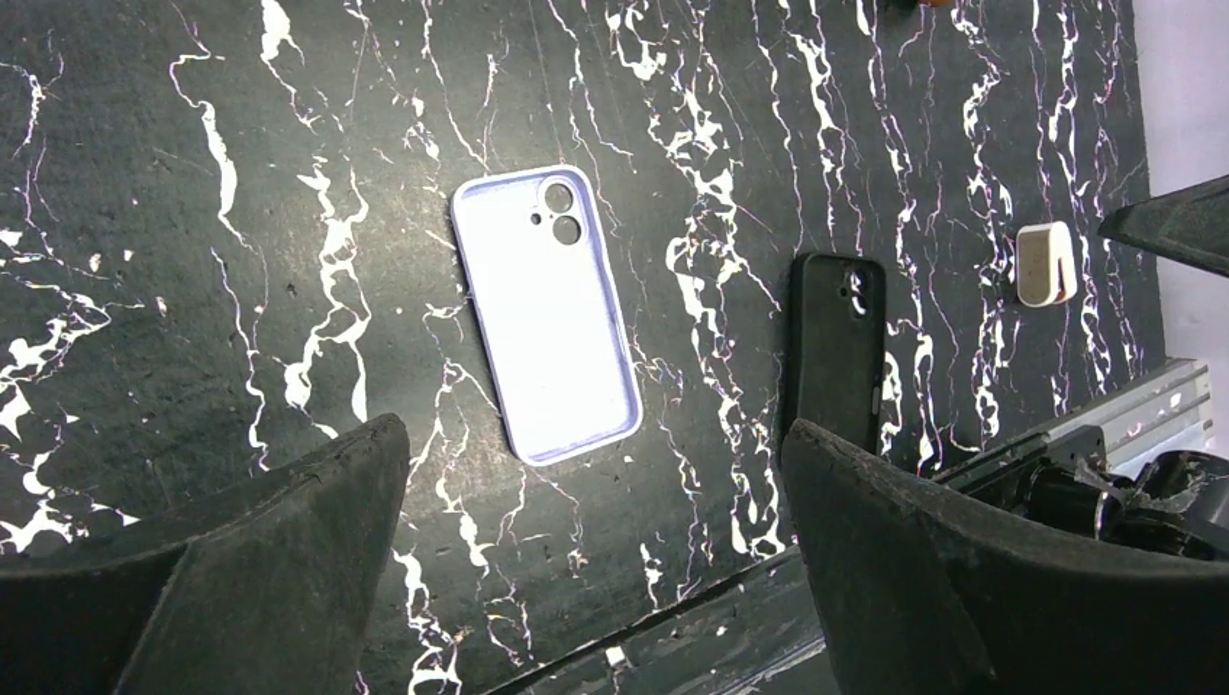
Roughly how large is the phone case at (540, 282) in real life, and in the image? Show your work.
Actual span: about 15.4 cm
Edge pixels: (515, 172), (579, 453)
Span in pixels = sqrt((579 - 515)^2 + (453 - 172)^2) = 288 px
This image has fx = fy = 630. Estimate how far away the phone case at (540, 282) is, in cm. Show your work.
Depth = focal length * actual span / span in pixels = 630 * 15.4 / 288 = 33.7 cm
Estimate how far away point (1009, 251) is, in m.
0.504
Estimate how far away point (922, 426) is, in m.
0.466
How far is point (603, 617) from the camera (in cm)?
36.0
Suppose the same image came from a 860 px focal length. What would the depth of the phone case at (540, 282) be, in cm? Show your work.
Depth = focal length * actual span / span in pixels = 860 * 15.4 / 288 = 46.0 cm
